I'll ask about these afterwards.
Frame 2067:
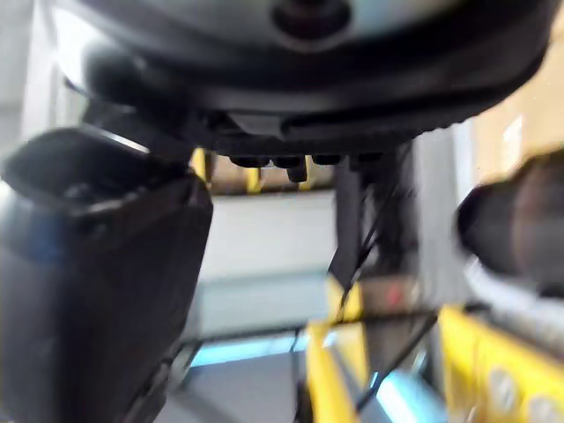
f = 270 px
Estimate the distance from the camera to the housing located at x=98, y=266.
4.2 centimetres
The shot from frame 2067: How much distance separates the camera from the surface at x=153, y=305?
5.4 centimetres
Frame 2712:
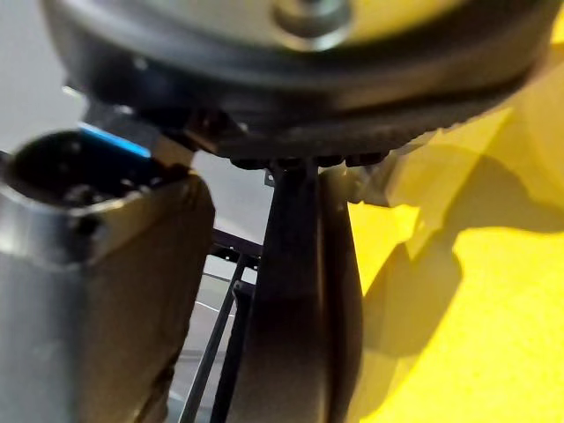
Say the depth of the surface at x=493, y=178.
8.5 centimetres
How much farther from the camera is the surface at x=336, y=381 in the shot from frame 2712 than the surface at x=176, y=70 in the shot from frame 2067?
2.2 centimetres
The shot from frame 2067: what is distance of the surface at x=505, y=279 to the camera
25.1 centimetres
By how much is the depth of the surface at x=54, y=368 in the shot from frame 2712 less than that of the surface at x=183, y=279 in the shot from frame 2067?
2.0 centimetres
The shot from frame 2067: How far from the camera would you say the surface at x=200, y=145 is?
6.3 centimetres
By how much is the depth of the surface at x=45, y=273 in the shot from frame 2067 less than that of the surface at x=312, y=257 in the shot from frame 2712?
4.4 centimetres
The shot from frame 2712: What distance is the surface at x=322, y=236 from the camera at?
8.8 centimetres
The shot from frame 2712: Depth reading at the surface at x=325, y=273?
7.6 centimetres
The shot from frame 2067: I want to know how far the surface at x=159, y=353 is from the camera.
6.2 centimetres
